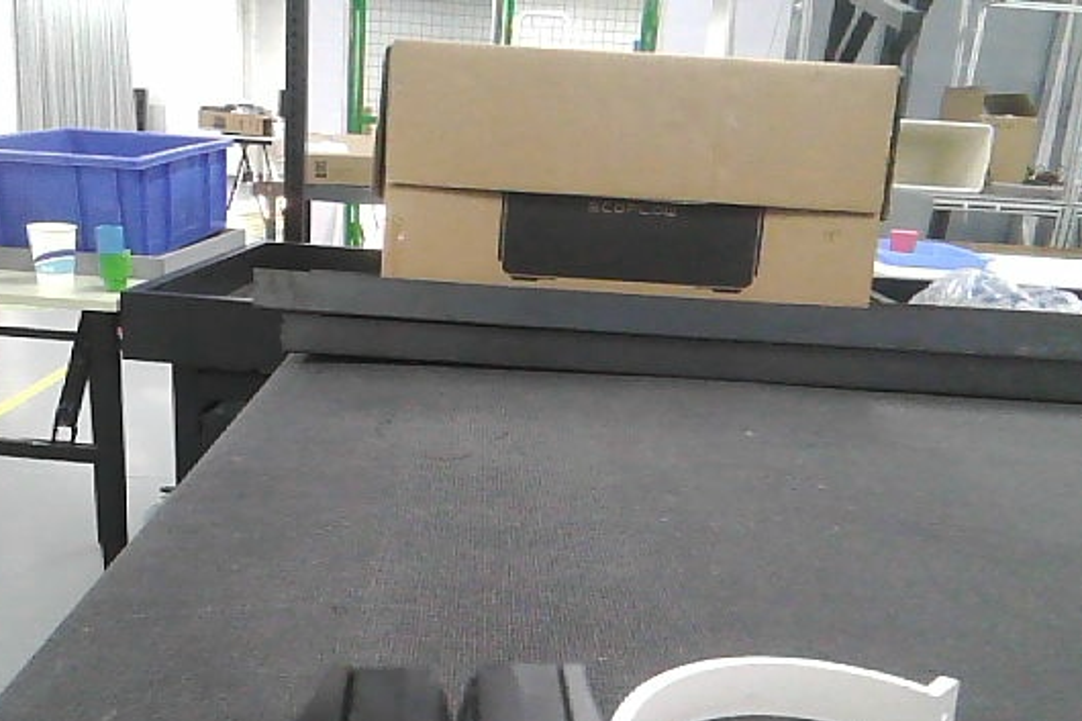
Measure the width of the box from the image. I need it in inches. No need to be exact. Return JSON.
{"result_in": 8}
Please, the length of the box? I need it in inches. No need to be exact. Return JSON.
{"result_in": 19}
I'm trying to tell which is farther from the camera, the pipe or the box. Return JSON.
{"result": "box"}
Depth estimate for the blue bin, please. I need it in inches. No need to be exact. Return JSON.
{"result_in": 59}
